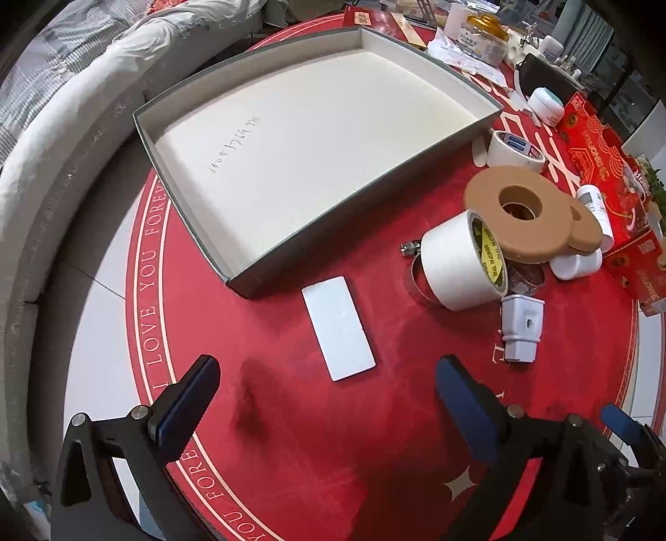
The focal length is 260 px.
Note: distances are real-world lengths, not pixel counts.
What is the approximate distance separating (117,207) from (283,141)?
859 mm

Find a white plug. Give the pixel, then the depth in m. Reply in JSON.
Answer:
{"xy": [520, 329], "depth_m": 0.122}

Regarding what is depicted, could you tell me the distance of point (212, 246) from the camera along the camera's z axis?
5.58 inches

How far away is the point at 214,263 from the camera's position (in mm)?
107

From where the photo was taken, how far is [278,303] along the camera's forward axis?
139 mm

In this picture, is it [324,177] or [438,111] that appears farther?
[438,111]

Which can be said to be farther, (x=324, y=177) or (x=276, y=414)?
(x=324, y=177)

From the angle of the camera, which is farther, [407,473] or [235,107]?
[235,107]

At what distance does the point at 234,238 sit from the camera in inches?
5.71

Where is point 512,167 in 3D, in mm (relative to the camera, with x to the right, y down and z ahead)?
(141, -88, 141)

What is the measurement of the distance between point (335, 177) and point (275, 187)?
0.131ft

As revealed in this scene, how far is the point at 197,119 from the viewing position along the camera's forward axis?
6.96 inches

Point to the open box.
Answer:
(195, 217)

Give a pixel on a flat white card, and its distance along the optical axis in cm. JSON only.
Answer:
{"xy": [338, 328], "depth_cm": 12.7}

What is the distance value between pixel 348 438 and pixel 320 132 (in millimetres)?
206

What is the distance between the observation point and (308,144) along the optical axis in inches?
6.57

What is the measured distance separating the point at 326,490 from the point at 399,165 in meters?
0.185

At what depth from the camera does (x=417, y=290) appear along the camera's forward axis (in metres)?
0.141

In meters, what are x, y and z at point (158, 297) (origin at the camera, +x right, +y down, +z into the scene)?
(-0.106, 0.009, 0.137)

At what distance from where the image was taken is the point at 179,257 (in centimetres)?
14.4
